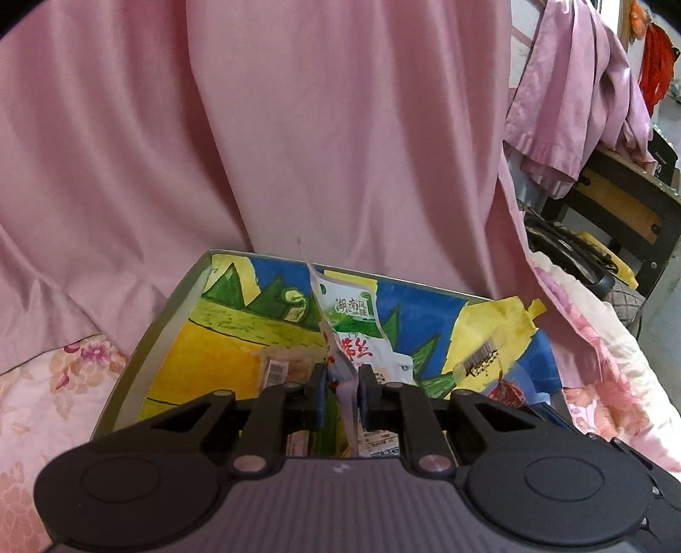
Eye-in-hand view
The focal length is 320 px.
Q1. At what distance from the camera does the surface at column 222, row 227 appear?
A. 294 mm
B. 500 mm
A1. A

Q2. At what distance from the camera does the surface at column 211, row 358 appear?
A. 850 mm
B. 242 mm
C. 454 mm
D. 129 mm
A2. B

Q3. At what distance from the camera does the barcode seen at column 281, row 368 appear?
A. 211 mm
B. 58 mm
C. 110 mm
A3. A

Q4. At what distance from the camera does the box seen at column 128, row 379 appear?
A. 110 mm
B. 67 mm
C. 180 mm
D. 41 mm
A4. C

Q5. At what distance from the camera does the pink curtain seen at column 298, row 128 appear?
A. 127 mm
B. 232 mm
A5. B

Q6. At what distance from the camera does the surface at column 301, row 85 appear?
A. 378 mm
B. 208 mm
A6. B

